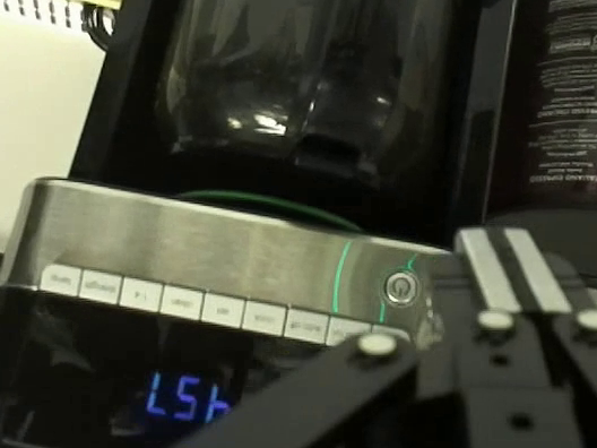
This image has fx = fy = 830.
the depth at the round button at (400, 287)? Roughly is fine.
approx. 321 mm
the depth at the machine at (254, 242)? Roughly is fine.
approx. 326 mm
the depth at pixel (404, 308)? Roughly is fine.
approx. 319 mm
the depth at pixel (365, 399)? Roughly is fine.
approx. 110 mm
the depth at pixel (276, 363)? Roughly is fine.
approx. 313 mm
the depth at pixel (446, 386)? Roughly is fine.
approx. 122 mm
